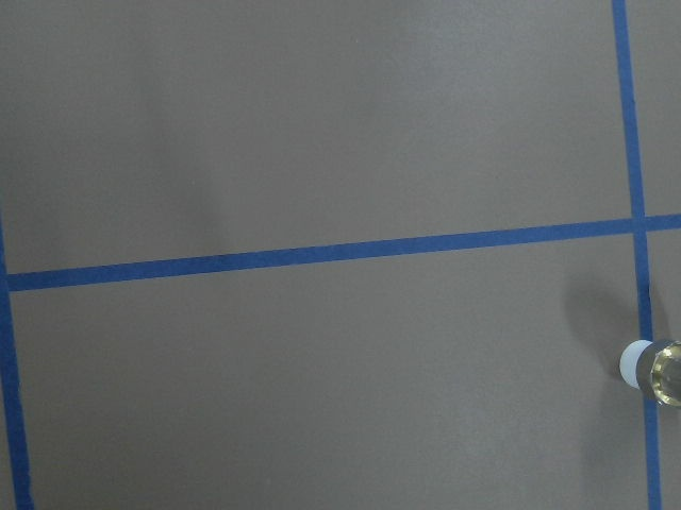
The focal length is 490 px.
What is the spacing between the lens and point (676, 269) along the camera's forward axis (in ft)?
1.107

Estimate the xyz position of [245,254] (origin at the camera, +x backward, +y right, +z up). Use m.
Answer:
(-0.299, -0.058, 0.002)

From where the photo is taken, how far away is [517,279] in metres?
0.322

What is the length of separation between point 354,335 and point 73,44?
23.8 centimetres

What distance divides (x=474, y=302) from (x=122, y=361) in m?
0.219

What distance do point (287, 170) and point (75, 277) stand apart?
0.139 metres

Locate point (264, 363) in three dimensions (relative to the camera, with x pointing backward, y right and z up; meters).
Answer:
(-0.303, -0.047, -0.066)

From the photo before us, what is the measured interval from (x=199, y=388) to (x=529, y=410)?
21.3cm

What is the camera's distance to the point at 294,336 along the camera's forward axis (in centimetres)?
30.5

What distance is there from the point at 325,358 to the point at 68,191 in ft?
0.592

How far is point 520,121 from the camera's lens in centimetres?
32.0

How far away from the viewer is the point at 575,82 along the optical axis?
0.324 m

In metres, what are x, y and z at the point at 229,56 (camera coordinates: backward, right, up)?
(-0.294, -0.066, 0.120)

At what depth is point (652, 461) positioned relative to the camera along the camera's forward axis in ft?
1.113

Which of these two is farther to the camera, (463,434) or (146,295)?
(463,434)

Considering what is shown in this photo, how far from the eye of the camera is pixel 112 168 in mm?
288

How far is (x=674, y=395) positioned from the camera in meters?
0.292

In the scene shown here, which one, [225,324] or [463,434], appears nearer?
[225,324]

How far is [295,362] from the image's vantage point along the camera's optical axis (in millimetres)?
305

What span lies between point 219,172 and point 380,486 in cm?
22.1
